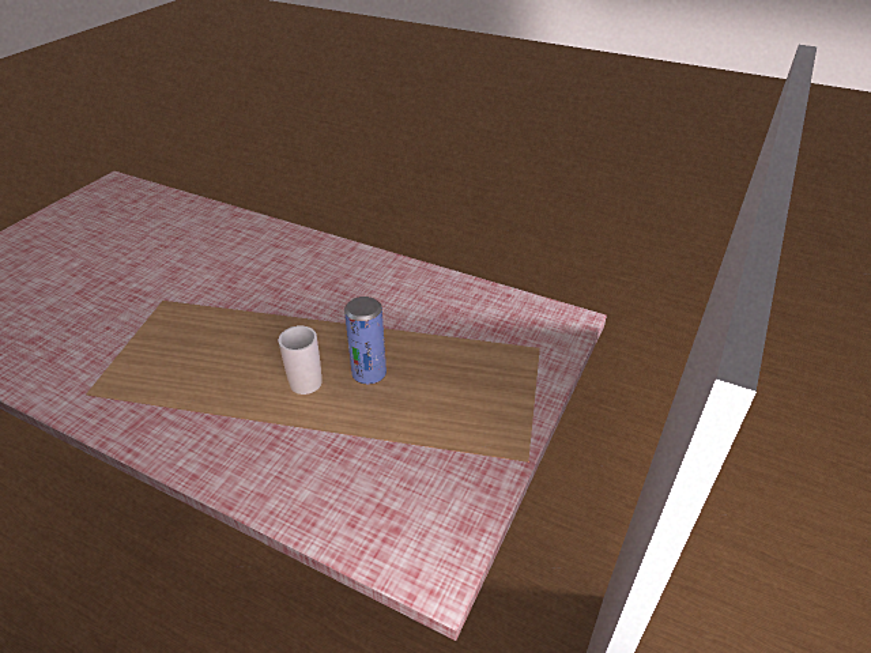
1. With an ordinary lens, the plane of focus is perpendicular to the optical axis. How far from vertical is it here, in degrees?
41
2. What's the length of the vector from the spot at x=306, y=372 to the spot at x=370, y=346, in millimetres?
101
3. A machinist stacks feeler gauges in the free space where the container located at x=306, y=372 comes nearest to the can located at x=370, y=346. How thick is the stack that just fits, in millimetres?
43
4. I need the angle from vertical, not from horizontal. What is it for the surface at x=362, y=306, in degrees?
90
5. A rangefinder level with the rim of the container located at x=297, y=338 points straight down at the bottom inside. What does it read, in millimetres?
83
